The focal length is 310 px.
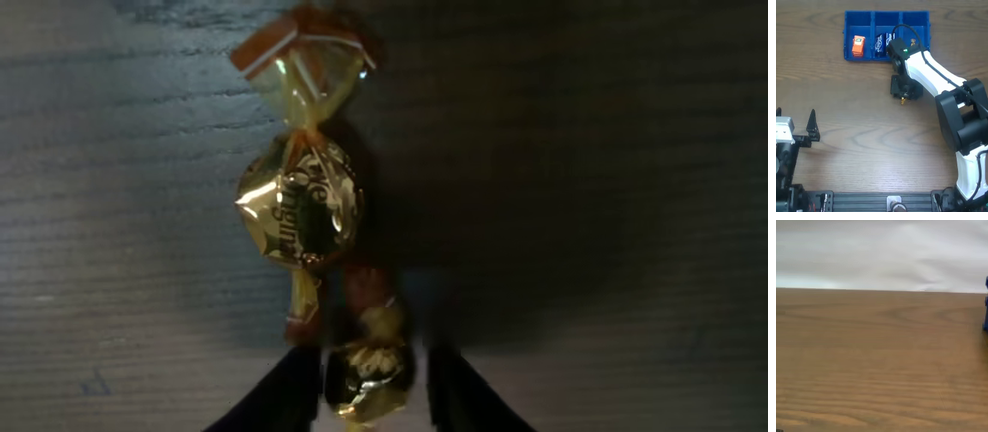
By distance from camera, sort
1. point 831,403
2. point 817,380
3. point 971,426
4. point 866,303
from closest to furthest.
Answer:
point 971,426 < point 831,403 < point 817,380 < point 866,303

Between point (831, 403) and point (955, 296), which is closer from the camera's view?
point (831, 403)

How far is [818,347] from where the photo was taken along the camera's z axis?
456 millimetres

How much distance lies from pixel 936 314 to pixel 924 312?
0.02 m

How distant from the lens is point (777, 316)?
0.55 metres

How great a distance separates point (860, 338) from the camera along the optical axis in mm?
473

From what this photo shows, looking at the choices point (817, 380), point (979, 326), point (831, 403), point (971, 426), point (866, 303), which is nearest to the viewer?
point (971, 426)

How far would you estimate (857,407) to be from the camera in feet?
1.14

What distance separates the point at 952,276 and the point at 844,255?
0.687ft

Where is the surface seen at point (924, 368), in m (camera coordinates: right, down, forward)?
(0.058, 0.057, 0.402)

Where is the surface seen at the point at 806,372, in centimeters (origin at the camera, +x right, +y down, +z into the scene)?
(-9.3, 6.0, 40.5)

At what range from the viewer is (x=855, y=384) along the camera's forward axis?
0.38 m

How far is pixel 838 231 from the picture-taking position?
580 mm

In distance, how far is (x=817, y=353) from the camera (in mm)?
441

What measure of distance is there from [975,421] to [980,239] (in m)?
0.36

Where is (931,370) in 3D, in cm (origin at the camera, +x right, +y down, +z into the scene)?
(6.6, 5.9, 39.7)

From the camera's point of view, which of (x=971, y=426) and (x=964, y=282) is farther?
(x=964, y=282)

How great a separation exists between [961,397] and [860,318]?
0.24 m

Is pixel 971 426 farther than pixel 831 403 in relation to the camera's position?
No

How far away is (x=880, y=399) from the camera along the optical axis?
0.36 meters

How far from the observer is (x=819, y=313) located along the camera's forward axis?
549 mm

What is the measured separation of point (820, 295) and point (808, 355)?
0.660 ft

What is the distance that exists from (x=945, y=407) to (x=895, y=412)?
0.182ft
